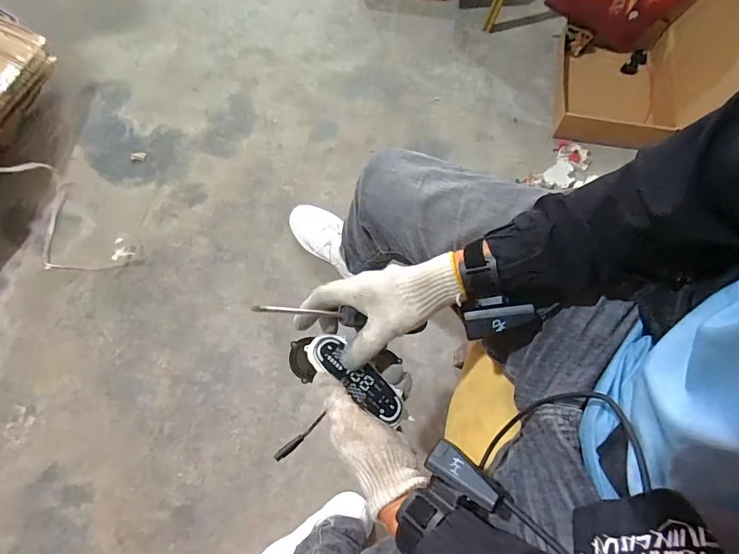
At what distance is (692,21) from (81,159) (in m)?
1.57

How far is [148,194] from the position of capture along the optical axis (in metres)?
1.07

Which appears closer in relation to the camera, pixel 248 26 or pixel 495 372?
pixel 495 372

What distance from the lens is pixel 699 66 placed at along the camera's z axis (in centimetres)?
115.6

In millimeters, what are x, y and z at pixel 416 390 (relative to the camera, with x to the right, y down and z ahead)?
(97, 236, 905)

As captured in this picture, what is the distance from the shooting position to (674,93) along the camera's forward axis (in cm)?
120.7

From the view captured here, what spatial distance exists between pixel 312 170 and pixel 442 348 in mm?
544

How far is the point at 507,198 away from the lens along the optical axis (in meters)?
0.49

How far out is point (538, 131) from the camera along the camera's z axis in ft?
3.65

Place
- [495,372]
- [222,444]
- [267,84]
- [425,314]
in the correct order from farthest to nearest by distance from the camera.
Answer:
[267,84] > [222,444] > [495,372] > [425,314]

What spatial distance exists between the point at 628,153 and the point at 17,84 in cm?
144.2

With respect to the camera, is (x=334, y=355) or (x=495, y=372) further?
(x=495, y=372)

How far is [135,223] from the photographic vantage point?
1039 mm

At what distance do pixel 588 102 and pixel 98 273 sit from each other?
4.463ft

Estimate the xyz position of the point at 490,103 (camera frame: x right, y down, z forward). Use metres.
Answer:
(0.319, -0.461, 1.154)

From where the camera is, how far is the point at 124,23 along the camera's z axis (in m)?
1.20

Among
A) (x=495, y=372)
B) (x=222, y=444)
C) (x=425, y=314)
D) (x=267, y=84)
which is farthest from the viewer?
(x=267, y=84)

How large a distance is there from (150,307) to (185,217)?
237 millimetres

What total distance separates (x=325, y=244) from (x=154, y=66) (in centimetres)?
75.9

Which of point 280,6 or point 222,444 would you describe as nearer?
point 222,444

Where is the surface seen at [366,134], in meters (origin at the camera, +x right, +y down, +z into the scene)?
(-0.010, -0.379, 1.139)

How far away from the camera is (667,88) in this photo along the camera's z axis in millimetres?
1202

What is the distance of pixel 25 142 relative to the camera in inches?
41.12
